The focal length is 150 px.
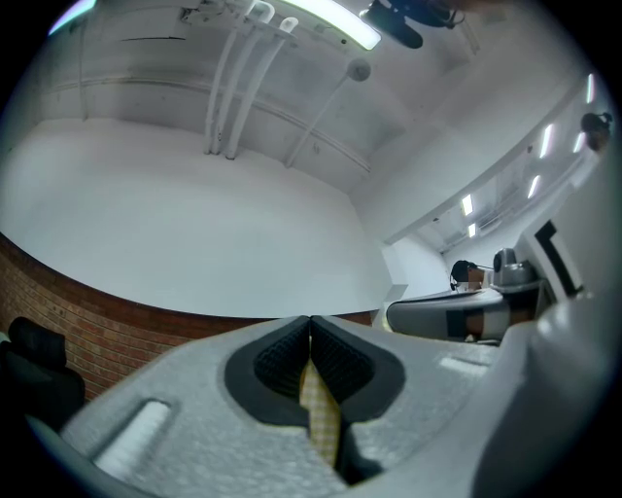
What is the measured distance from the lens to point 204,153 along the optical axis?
1074 mm

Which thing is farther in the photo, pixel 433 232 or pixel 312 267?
pixel 433 232

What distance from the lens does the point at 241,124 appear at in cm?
98.3

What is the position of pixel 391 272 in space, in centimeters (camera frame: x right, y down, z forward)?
(83.3, 28.8, 139.1)

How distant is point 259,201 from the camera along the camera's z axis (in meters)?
1.177

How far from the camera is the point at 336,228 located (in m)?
1.608

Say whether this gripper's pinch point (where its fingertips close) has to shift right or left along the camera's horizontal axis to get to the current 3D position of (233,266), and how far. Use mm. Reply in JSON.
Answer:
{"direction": "left", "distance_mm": 480}

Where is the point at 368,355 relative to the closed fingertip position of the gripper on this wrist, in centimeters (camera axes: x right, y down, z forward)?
(1.8, -0.4, -5.7)

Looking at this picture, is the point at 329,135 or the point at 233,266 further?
the point at 329,135

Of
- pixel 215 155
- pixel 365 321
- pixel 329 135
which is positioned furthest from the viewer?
pixel 329 135

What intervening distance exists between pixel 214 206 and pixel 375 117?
2013mm

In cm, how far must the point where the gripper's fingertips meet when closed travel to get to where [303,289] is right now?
96.2

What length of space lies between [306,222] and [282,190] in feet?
1.370

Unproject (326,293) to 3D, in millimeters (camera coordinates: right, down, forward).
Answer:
(122, 383, 1125)

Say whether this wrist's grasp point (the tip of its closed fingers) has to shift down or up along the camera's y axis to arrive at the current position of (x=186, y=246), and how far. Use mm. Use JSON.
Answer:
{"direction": "up", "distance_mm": 44}

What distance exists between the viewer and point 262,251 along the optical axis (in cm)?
99.4

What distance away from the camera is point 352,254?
5.066 feet

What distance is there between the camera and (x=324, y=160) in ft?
5.592

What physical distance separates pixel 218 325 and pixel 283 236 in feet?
2.527

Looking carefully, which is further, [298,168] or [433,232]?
[433,232]

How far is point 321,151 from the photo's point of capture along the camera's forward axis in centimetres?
159.0

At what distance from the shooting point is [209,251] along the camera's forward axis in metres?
0.786

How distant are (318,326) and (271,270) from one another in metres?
0.920

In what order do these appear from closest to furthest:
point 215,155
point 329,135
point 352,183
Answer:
point 215,155, point 329,135, point 352,183

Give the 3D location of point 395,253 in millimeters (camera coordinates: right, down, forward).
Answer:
(1050, 104, 1674)

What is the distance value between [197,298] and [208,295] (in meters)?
0.060

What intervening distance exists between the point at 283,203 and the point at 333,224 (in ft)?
1.999
